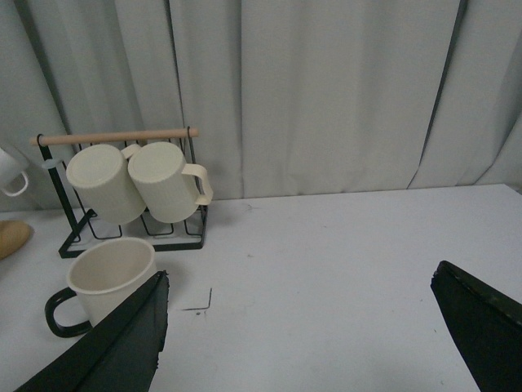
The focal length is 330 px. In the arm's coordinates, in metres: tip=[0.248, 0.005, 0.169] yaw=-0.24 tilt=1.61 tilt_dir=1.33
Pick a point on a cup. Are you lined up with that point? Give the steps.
Cup: pixel (110, 273)
Going straight down, the gripper lands: below the picture
Offset right in the picture ≈ -0.206 m
Offset up in the picture ≈ 0.240 m
Picture right, in the arm's axes = (cos(yaw), sin(yaw)) = (cos(-0.24), sin(-0.24)) = (0.971, -0.238)
Picture up, in the arm's axes = (-sin(yaw), cos(yaw)) = (0.238, 0.971)
Move = offset right × picture right + offset up × picture up = -0.206 × (0.971, -0.238) + 0.240 × (0.238, 0.971) = (-0.143, 0.282) m
Target = tip + move = (0.248, 0.005) + (-0.143, 0.282) = (0.105, 0.287) m
Distance to move = √((-0.143)² + 0.282²) = 0.316 m
Lined up (within 0.02 m)? 0.316 ≥ 0.02, so no
